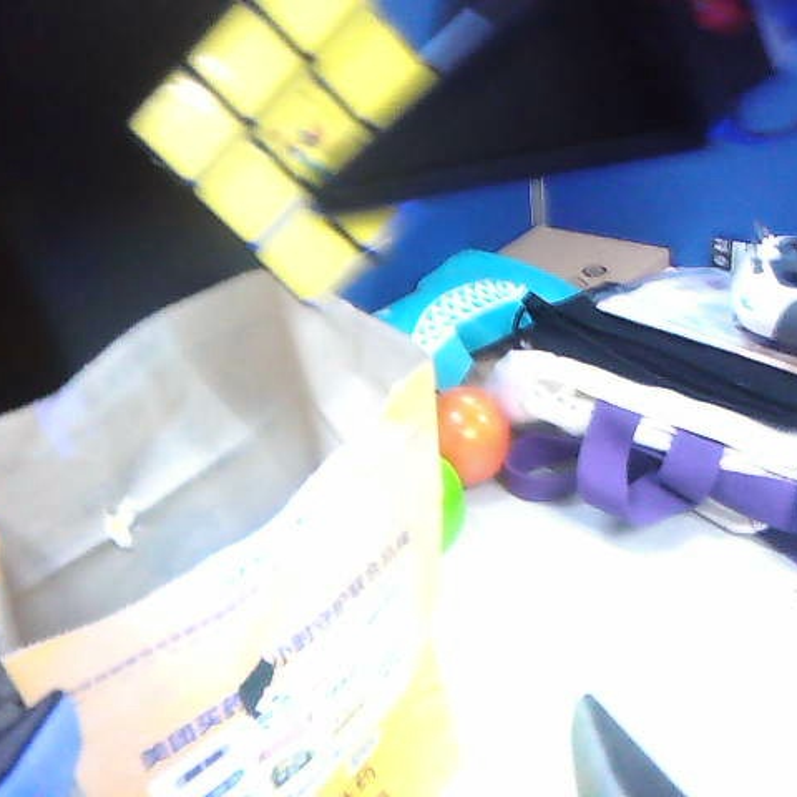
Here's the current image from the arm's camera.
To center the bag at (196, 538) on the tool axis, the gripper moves 7cm to the left and 12cm down.
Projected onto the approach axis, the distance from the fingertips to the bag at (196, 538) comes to 18cm.
